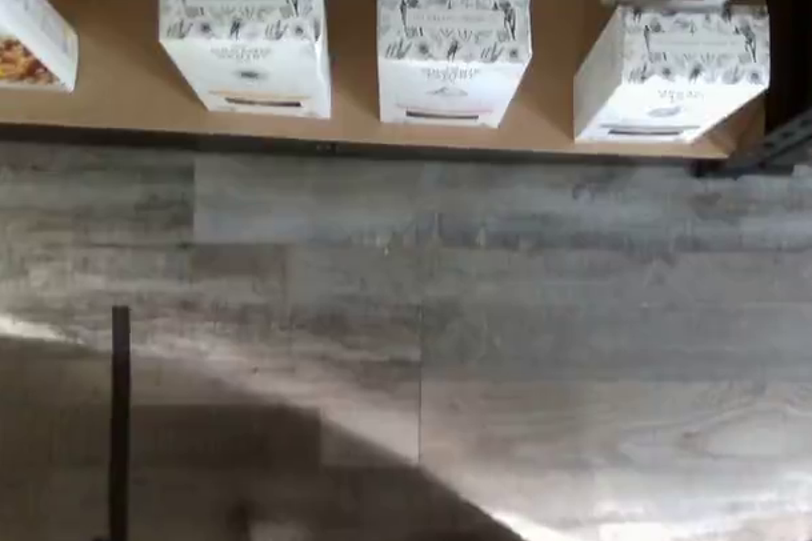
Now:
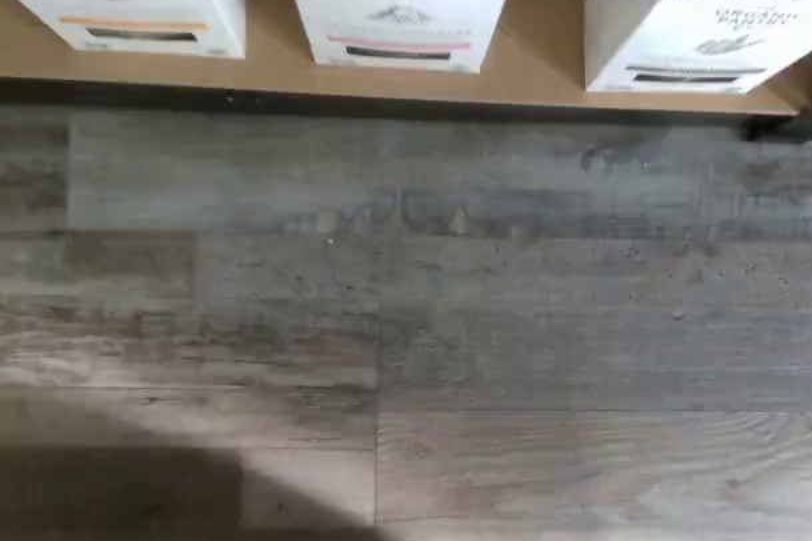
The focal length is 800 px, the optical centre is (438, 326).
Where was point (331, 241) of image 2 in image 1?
[386, 252]
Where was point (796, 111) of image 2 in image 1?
[727, 155]
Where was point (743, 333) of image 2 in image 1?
[695, 321]
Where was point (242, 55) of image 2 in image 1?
[328, 116]
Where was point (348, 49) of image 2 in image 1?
[407, 113]
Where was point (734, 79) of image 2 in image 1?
[678, 133]
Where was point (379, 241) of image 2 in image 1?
[422, 252]
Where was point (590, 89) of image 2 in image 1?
[577, 140]
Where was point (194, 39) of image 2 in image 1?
[299, 105]
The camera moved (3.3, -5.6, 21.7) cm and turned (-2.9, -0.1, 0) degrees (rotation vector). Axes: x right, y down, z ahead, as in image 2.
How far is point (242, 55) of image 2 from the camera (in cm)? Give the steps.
In image 1: (328, 116)
Lens distortion: small
Without the rotation = (328, 116) rotated by (2.9, 0.1, 0) degrees = (328, 72)
Parallax in x = 328 - 242 = 86 px
Pixels from centre = 328 - 438 = -110 px
Depth = (focal length * move right - pixels from centre * move ahead) / parallax = (800 * 3.3 - (-110) * 21.7) / 86 = (2640 - (-2387)) / 86 = 5027 / 86 = 58.5 cm
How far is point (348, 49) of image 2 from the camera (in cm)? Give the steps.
In image 1: (407, 113)
Lens distortion: small
Without the rotation = (407, 113) rotated by (2.9, 0.1, 0) degrees = (408, 69)
Parallax in x = 408 - 348 = 60 px
Pixels from centre = 408 - 438 = -30 px
Depth = (focal length * move right - pixels from centre * move ahead) / parallax = (800 * 3.3 - (-30) * 21.7) / 60 = (2640 - (-651)) / 60 = 3291 / 60 = 54.9 cm
